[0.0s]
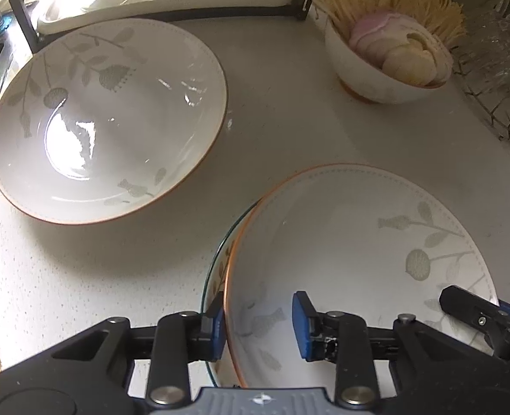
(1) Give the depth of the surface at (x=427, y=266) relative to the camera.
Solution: 20.0 centimetres
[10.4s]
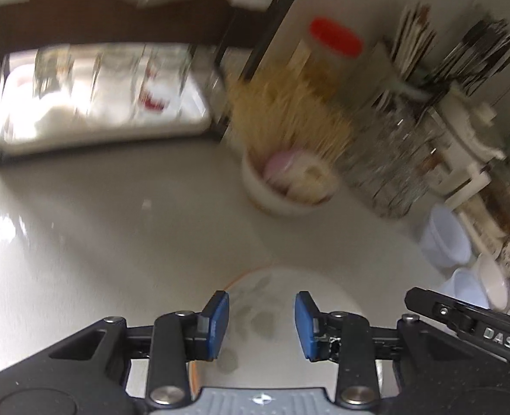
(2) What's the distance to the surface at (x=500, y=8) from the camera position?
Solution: 51.7 centimetres
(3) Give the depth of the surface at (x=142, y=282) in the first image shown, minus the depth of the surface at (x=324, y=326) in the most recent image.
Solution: 9.1 centimetres
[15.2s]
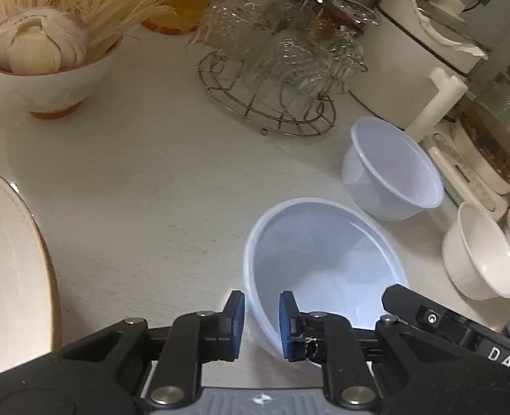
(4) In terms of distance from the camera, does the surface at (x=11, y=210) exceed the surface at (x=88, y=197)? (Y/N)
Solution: N
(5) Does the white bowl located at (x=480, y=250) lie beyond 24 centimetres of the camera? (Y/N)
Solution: Y
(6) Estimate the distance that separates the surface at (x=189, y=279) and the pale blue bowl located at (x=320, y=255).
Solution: 9.3 centimetres
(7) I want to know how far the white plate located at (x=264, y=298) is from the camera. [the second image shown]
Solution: 30.9 centimetres
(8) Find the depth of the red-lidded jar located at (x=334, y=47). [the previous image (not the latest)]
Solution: 43.7 centimetres
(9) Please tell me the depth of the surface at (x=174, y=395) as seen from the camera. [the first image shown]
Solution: 5.8 centimetres
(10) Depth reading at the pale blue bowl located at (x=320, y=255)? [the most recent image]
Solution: 22.7 centimetres
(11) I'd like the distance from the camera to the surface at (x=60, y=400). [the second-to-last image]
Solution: 4.9 centimetres
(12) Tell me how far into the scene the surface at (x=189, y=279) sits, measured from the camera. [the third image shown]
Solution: 19.9 centimetres
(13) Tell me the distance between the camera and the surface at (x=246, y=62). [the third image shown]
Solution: 27.9 centimetres
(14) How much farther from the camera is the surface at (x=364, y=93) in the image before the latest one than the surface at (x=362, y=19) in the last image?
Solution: 26.2 centimetres
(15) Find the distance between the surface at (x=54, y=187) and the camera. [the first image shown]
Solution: 20.3 centimetres
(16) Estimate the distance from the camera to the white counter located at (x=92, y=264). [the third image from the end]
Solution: 19.3 centimetres
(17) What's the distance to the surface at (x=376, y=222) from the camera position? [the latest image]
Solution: 29.7 centimetres
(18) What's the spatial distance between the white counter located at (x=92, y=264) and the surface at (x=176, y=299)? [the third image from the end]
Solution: 6.2 centimetres
